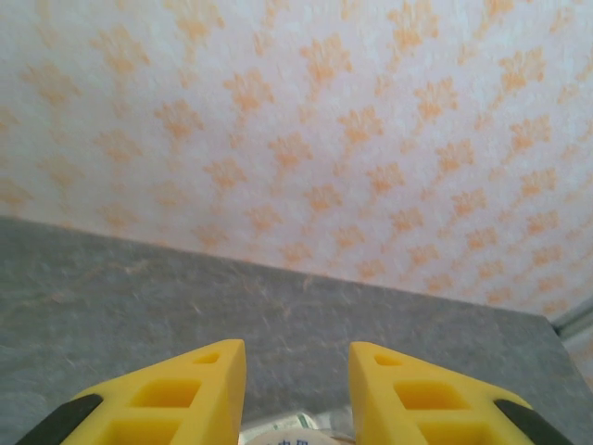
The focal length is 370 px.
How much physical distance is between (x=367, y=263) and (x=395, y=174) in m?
0.190

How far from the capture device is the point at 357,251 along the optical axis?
2.020 ft

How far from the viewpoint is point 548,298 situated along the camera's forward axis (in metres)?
0.728

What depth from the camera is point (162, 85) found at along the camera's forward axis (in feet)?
1.352

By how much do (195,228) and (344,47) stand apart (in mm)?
335

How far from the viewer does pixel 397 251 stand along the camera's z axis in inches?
24.35

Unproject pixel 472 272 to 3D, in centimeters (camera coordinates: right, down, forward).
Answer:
(32.9, 8.9, 66.3)

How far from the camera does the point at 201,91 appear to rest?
1.370 feet

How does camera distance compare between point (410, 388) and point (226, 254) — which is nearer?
point (410, 388)

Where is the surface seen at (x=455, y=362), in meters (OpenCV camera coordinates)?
(0.275, 0.235, 0.610)

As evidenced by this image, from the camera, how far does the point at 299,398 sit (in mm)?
483

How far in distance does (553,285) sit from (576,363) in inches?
7.73

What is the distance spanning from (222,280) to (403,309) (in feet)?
1.075

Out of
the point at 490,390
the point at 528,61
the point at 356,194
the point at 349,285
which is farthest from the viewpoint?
the point at 349,285

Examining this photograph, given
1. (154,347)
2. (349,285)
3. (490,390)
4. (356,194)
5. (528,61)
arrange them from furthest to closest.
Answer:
1. (349,285)
2. (356,194)
3. (154,347)
4. (528,61)
5. (490,390)

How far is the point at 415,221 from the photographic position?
56.9 centimetres

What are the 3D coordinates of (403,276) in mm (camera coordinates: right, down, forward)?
(204, 98, 666)

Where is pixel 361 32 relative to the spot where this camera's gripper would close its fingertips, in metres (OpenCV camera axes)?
(0.072, -0.234, 0.285)

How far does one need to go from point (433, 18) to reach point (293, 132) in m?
0.193

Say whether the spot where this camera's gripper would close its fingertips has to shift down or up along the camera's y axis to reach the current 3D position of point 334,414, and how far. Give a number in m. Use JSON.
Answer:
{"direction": "down", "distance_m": 0.198}

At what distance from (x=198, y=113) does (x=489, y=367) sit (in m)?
0.624

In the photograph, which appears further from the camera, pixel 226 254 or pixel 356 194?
pixel 226 254

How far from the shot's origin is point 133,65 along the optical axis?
396 millimetres

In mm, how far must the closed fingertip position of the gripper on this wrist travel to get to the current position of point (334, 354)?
483

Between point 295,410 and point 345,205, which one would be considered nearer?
point 295,410

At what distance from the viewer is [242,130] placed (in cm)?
45.4

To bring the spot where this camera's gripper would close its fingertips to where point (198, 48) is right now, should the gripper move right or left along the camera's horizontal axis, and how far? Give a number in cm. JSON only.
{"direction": "left", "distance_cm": 10.0}
